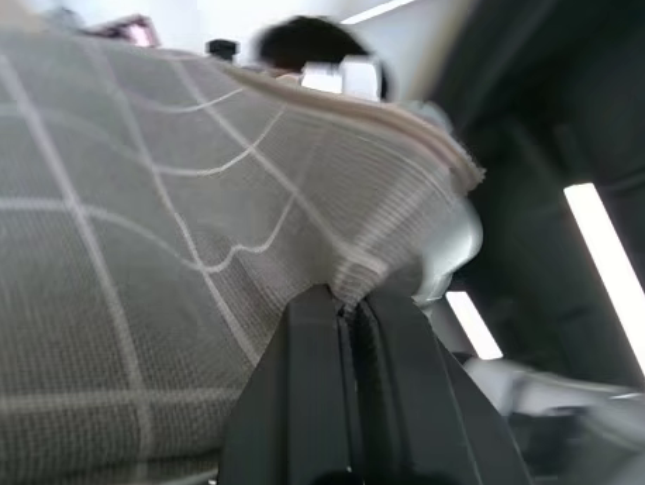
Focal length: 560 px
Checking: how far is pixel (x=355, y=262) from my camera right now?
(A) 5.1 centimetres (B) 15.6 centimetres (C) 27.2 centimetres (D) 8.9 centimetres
D

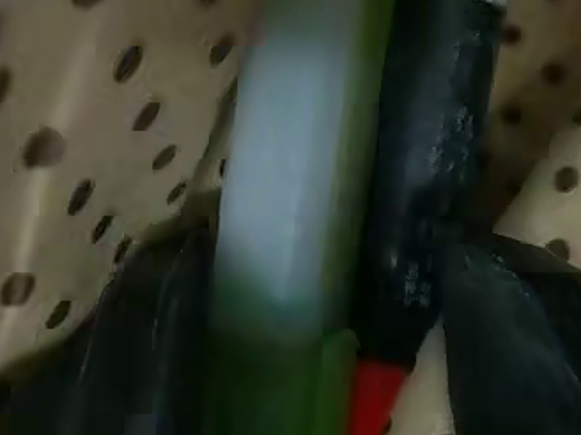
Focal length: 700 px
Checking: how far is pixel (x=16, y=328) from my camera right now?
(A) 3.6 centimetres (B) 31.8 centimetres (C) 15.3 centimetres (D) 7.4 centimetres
D

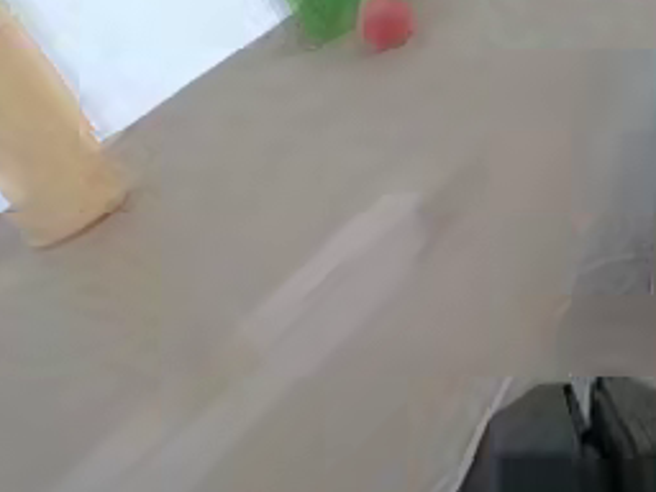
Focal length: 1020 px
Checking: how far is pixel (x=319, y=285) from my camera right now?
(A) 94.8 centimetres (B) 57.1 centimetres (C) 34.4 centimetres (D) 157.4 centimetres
C

